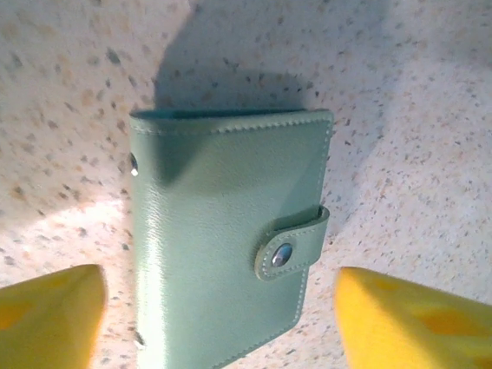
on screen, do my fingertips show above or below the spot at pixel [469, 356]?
above

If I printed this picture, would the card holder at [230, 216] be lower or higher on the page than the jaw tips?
higher

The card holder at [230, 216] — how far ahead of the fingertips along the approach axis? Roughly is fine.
3 cm

